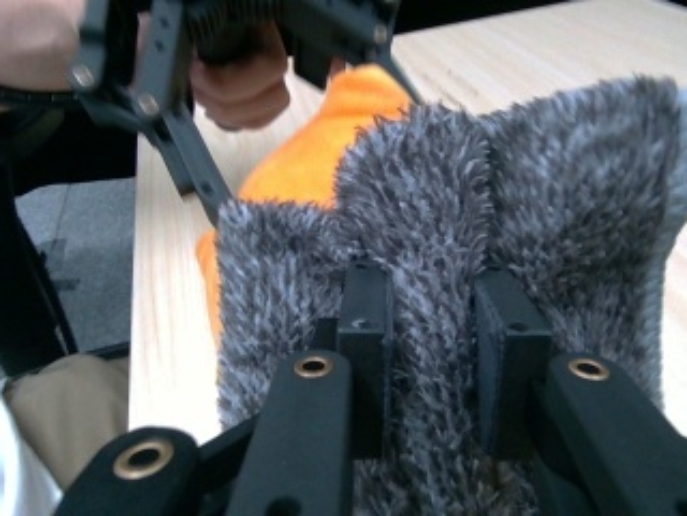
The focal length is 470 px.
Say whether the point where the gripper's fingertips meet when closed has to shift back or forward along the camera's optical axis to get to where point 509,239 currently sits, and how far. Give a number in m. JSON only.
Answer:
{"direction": "back", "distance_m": 0.023}

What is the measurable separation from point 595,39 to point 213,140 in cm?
39.9

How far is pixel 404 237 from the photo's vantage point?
0.281ft

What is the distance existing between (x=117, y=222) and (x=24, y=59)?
4.307 feet

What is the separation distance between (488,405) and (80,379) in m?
0.322

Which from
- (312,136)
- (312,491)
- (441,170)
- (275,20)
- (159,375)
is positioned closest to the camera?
(312,491)

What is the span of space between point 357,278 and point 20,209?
1.821m

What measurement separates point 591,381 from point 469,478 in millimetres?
31

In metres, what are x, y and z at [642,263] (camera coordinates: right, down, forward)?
(0.060, 0.001, 0.089)

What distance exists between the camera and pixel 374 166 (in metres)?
0.085

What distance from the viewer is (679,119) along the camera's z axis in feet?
0.267

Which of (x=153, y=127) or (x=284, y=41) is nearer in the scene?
(x=153, y=127)

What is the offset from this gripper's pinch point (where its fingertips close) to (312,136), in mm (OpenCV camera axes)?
(-27, -47, 37)

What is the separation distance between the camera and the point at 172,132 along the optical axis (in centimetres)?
15.4

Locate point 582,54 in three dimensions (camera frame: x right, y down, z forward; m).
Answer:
(0.236, -0.200, 0.440)

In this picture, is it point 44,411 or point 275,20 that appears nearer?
point 275,20

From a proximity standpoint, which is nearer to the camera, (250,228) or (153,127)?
(250,228)

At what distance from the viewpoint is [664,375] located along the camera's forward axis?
0.636 ft

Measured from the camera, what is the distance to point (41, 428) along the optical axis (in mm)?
297

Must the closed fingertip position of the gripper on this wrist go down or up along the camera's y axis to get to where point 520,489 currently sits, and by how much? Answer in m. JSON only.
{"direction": "down", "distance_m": 0.035}

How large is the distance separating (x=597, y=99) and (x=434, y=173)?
1.34 inches

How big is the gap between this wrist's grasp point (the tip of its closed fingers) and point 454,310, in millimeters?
28

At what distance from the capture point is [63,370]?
1.083 feet

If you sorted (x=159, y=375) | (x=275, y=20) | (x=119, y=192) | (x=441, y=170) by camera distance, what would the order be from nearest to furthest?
(x=441, y=170) < (x=275, y=20) < (x=159, y=375) < (x=119, y=192)

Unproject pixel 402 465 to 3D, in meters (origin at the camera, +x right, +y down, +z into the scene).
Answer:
(0.011, 0.037, 0.083)

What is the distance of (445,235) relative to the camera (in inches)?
3.33

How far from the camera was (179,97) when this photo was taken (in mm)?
164
